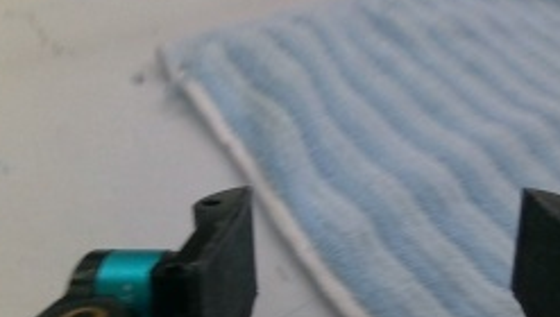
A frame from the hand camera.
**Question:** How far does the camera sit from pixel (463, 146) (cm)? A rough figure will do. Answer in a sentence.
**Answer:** The range from the camera to pixel (463, 146) is 19 centimetres.

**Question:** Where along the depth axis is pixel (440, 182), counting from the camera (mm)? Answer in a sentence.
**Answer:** The z-distance from the camera to pixel (440, 182) is 172 millimetres.

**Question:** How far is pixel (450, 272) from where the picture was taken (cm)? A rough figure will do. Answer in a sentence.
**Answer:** In camera coordinates, pixel (450, 272) has a depth of 14 centimetres.

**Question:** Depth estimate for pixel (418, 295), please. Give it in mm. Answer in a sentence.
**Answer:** Along the camera's viewing axis, pixel (418, 295) is 139 millimetres out.

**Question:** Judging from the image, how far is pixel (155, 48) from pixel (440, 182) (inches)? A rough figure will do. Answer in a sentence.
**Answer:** The distance separating pixel (155, 48) and pixel (440, 182) is roughly 5 inches.

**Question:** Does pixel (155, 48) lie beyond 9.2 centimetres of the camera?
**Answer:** yes

